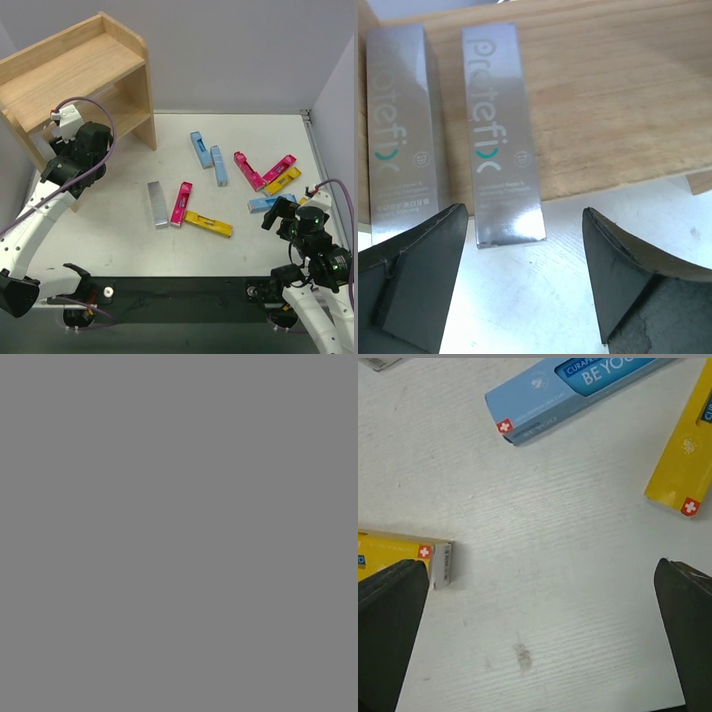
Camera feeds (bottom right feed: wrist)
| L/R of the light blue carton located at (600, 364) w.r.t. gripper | Right. |
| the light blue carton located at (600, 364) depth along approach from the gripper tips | 19 centimeters. |
